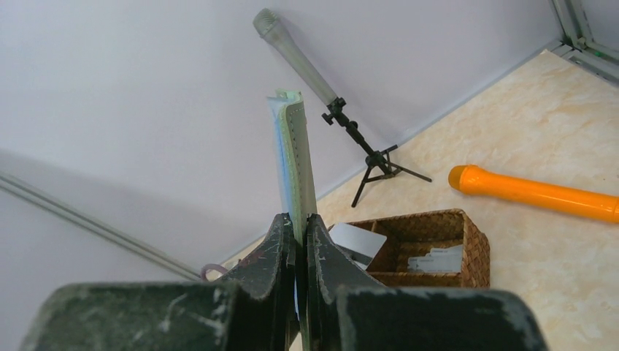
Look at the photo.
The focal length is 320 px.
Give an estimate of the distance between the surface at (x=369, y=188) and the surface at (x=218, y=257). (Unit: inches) Roughly 23.3in in a straight line.
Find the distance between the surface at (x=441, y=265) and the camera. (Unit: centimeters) It's 47.6cm away.
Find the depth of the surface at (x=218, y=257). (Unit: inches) 40.9in or so.
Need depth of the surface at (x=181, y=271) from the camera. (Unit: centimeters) About 106.0cm from the camera.
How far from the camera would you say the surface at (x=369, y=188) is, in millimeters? That's 718mm.
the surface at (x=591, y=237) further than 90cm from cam no
